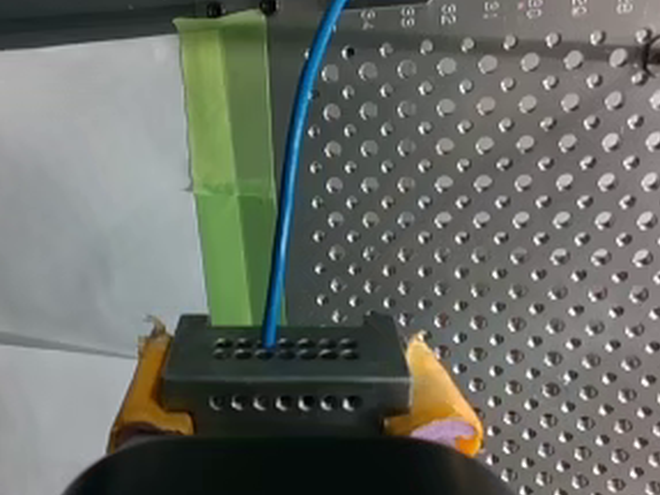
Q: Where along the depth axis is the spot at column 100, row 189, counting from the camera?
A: 420 mm
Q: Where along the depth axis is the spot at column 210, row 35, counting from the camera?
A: 377 mm
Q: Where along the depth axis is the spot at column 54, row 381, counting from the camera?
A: 480 mm
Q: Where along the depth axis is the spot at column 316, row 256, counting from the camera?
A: 407 mm
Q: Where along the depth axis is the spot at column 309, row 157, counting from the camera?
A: 389 mm
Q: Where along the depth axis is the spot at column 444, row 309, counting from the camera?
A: 403 mm
